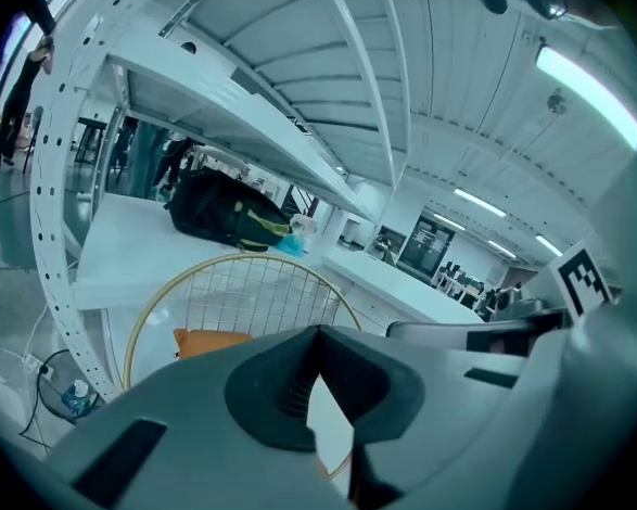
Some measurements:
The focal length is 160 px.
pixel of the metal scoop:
metal scoop not visible
the black backpack camera range:
43 centimeters
depth difference (pixel (264, 212) farther than pixel (217, 194)):
15 centimeters
